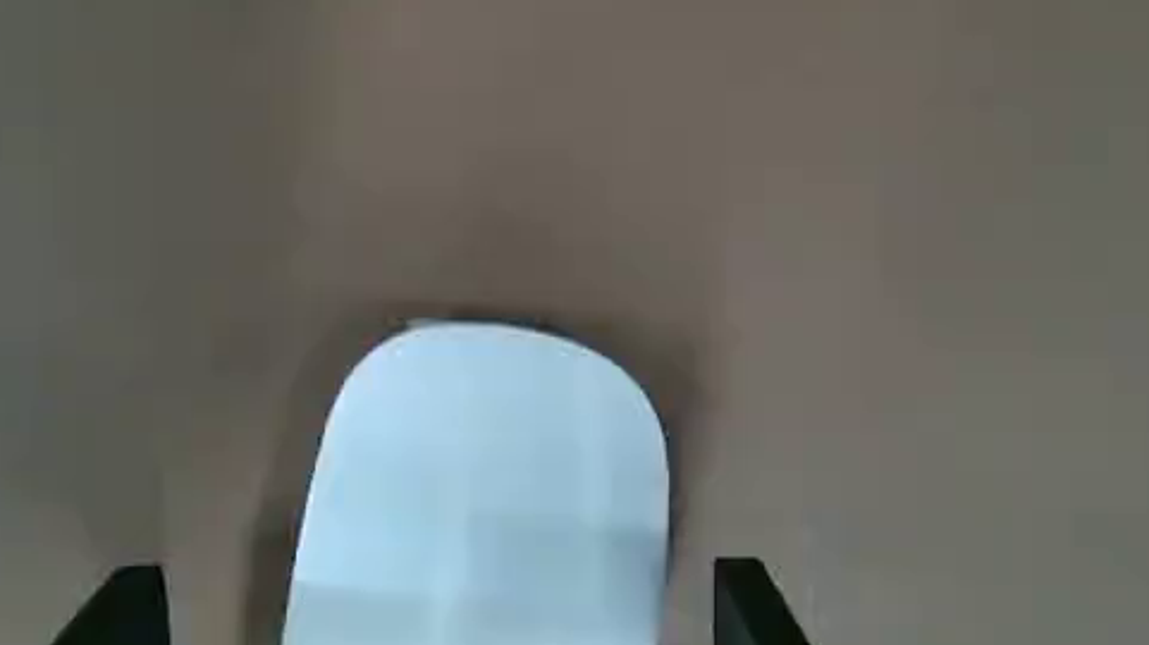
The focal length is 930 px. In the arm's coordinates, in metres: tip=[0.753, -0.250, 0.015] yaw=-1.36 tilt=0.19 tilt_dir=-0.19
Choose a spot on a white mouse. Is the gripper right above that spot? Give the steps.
White mouse: pixel (476, 541)
Spot straight below the gripper: (449, 569)
Error right in the image: about 0.005 m
Error up in the image: about 0.008 m
Image right, in the arm's axes = (cos(yaw), sin(yaw)) = (cos(-1.36), sin(-1.36)) = (0.209, -0.978)
Image up, in the arm's axes = (-sin(yaw), cos(yaw)) = (0.978, 0.209)
Move = error right * image right + error up * image up = 0.005 * (0.209, -0.978) + 0.008 * (0.978, 0.209) = (0.009, -0.003) m
Target = tip + move = (0.753, -0.250) + (0.009, -0.003) = (0.762, -0.253) m
Distance to move = sqrt(0.009^2 + (-0.003)^2) = 0.009 m
Lined up (within 0.02 m)? 0.009 < 0.02, so yes
